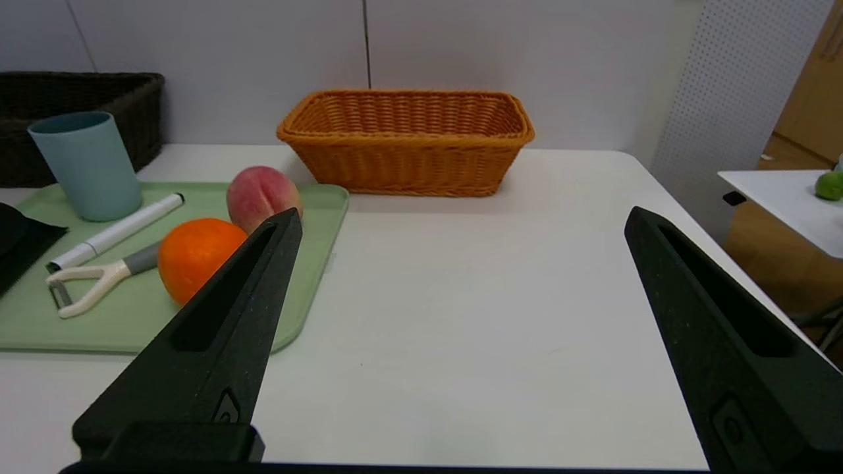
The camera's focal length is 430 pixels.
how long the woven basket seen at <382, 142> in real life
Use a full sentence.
The longest side of the woven basket seen at <382, 142> is approximately 25.7 cm.

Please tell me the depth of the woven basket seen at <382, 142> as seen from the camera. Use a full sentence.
From the viewpoint of this photo, the woven basket seen at <382, 142> is 45.8 cm away.

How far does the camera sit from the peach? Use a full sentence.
The peach has a depth from the camera of 40.8 cm.

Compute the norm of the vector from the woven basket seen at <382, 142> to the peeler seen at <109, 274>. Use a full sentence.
The distance separating the woven basket seen at <382, 142> and the peeler seen at <109, 274> is roughly 28.3 cm.

